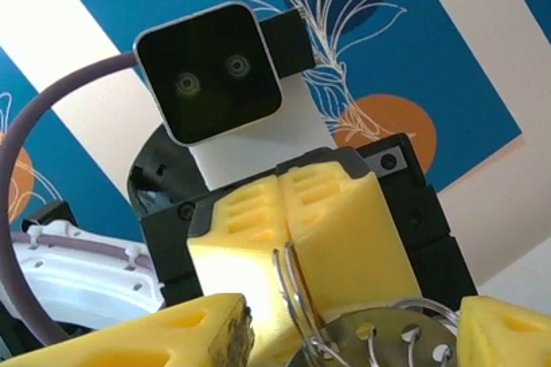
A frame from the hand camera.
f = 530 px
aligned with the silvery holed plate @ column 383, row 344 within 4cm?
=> yes
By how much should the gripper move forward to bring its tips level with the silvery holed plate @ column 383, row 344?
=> 7mm
